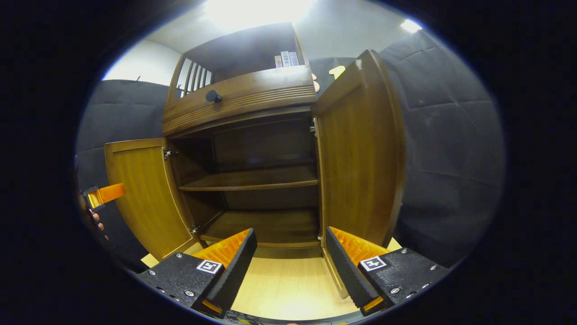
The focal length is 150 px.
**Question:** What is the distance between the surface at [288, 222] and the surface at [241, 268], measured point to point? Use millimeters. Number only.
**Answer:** 603

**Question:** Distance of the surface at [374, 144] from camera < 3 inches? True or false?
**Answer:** false

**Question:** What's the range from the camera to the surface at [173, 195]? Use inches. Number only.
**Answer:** 17

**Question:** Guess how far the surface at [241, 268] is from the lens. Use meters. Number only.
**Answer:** 0.08

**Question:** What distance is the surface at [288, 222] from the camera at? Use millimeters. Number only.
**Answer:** 648

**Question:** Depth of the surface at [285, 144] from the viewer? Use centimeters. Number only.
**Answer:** 72

